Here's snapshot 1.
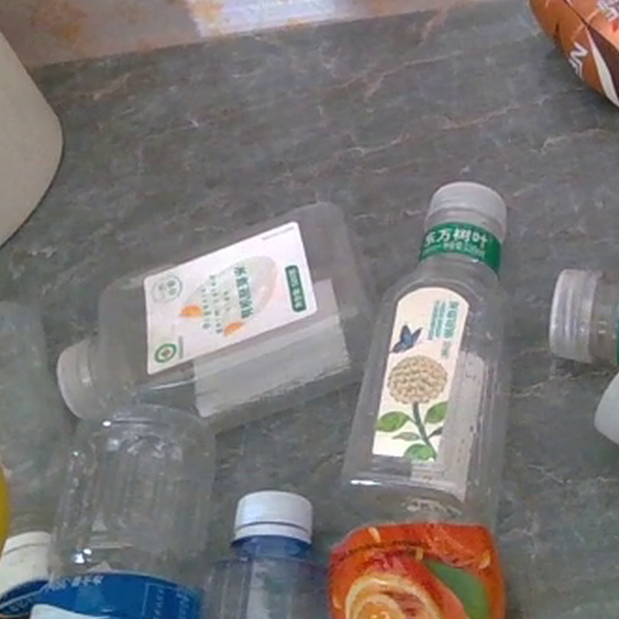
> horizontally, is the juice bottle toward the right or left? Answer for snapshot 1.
Right.
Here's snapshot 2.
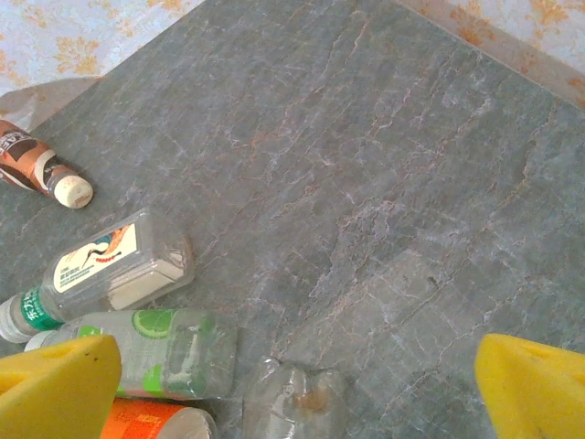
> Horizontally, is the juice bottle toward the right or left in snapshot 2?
Left.
